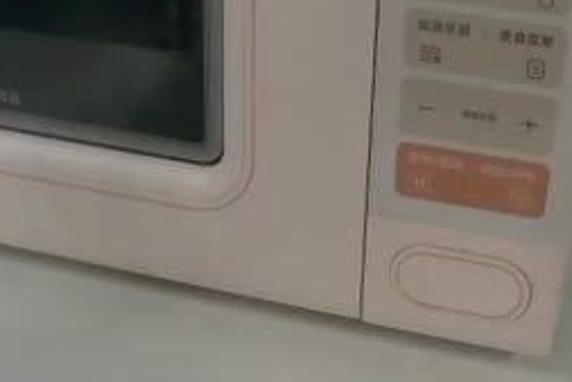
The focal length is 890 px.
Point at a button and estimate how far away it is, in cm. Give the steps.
Position in the image: (471, 283)
Opposite edges: (391, 268), (531, 295)
Size in pixels = √((531 − 391)² + (295 − 268)²) = 143 px
Real size ≈ 5.7 cm
Depth = focal length × real size ÷ size in pixels = 890 × 5.7 ÷ 143 = 35.5 cm
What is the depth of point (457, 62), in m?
0.32
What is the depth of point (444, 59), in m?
0.33
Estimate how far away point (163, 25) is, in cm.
35.6
